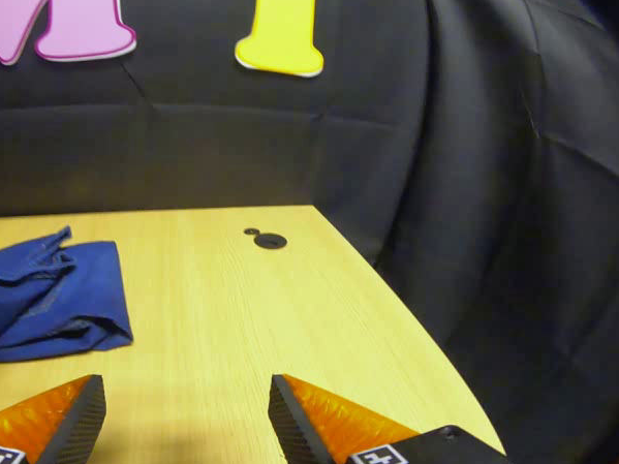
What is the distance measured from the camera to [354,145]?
0.619 m

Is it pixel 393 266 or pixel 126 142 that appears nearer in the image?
pixel 126 142

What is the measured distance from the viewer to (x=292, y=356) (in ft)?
1.062

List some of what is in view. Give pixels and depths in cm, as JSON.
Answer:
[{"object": "jeans", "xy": [2, 300], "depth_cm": 22.0}, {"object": "table", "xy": [240, 312], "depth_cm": 36.6}]

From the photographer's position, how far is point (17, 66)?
274mm

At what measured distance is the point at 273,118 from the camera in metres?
0.518

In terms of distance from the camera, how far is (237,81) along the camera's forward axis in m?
0.453

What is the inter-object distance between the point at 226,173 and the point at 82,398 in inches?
19.60

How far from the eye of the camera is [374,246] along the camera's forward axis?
0.806 m

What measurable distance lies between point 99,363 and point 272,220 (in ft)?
1.302

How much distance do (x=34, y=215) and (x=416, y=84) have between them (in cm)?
81.0

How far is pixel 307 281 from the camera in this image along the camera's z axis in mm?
447

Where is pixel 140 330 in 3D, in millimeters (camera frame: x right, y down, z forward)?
(-172, 121, 301)

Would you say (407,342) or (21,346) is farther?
(407,342)

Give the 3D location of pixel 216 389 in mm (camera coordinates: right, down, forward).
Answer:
(-73, 164, 263)

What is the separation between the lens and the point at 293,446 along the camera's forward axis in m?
0.099

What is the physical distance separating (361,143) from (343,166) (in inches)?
2.52

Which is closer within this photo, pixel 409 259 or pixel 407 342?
pixel 407 342
